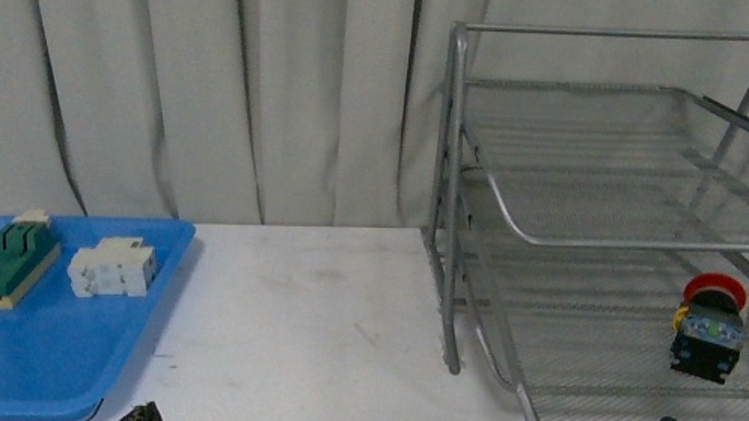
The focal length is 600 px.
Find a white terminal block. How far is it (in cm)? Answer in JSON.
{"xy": [113, 269], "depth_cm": 60.6}
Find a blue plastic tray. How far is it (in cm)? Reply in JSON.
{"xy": [29, 344], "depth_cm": 54.3}
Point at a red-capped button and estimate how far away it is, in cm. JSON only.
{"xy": [709, 323], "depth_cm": 37.7}
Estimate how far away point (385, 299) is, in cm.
61.5
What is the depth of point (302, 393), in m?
0.494
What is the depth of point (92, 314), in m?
0.587
